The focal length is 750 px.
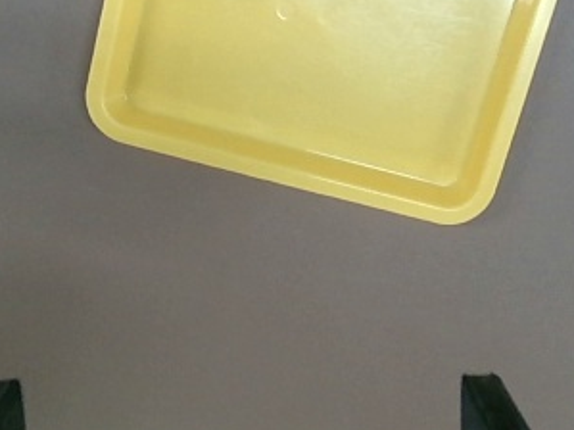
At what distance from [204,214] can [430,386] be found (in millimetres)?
252

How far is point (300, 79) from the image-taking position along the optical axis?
595mm

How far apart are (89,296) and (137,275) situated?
0.048 meters

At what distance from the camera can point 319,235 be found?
636 millimetres

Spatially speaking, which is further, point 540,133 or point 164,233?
point 164,233

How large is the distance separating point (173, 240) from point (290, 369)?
0.155m

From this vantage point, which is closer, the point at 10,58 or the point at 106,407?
the point at 10,58

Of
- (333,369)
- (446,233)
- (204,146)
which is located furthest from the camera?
(333,369)

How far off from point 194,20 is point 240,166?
4.84 inches

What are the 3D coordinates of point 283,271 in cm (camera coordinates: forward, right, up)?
(64.8, -0.3, -4.7)

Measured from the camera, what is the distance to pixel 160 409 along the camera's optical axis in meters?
0.696

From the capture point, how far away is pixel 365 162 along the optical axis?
0.615 meters

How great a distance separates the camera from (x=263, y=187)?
24.57 inches

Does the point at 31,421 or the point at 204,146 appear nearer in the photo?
the point at 204,146

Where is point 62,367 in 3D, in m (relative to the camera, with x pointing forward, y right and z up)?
(0.687, -0.201, -0.135)

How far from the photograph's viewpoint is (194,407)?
694mm

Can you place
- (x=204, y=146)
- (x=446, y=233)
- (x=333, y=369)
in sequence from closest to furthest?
1. (x=204, y=146)
2. (x=446, y=233)
3. (x=333, y=369)

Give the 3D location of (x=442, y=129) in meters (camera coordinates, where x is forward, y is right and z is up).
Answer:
(0.603, 0.127, 0.070)

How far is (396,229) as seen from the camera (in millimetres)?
631

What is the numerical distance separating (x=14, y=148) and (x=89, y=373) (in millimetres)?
213

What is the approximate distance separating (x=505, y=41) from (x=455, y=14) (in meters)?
0.045

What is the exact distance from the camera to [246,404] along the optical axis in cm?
69.1

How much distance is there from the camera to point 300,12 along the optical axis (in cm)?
57.8
